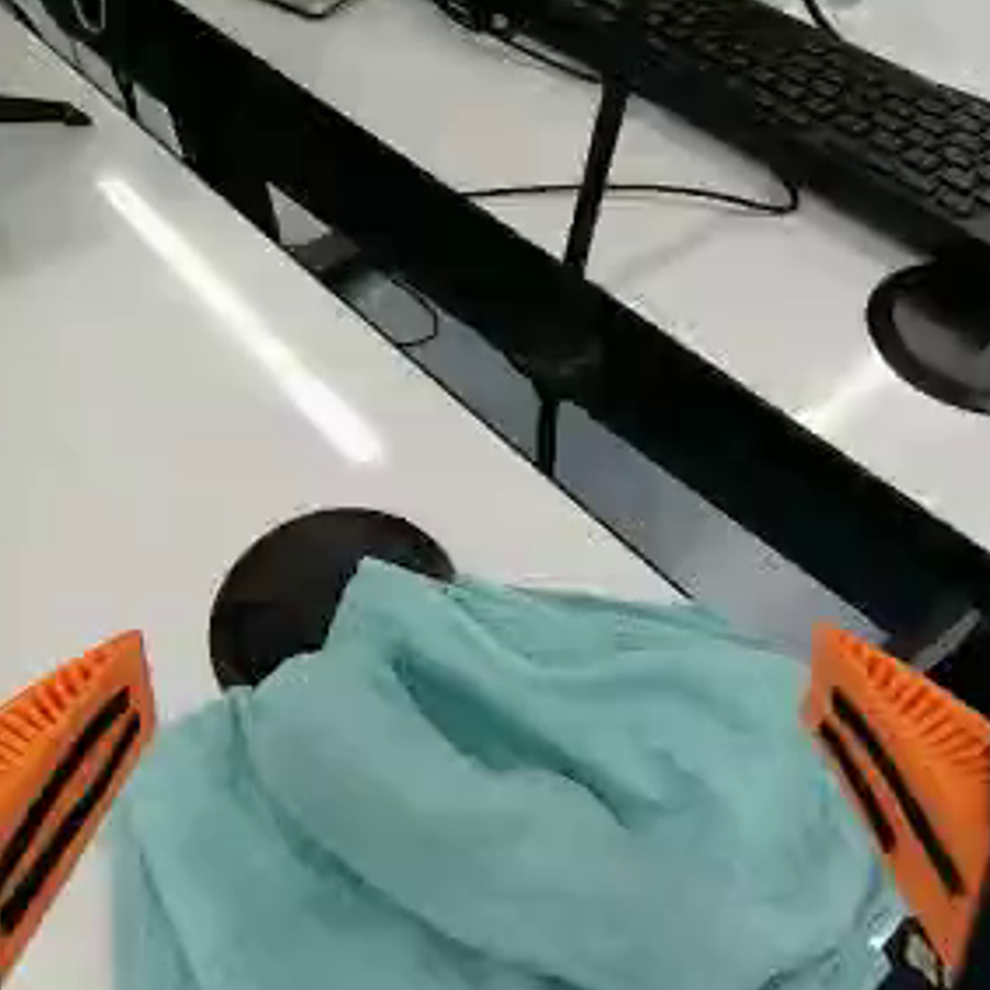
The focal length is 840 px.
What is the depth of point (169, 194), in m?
0.430
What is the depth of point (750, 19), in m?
0.476
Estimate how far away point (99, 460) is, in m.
0.334
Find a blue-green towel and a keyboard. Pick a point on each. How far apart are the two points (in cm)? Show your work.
Blue-green towel: pixel (491, 897), depth ~ 20.4 cm
Keyboard: pixel (942, 169), depth ~ 38.7 cm
Gap in the image plane ~ 32.3 cm
Depth gap = 38.7 - 20.4 = 18.3 cm
Total distance = sqrt(gap in the image plane**2 + depth gap**2) = sqrt(32.3**2 + 18.3**2) = 37.1 cm
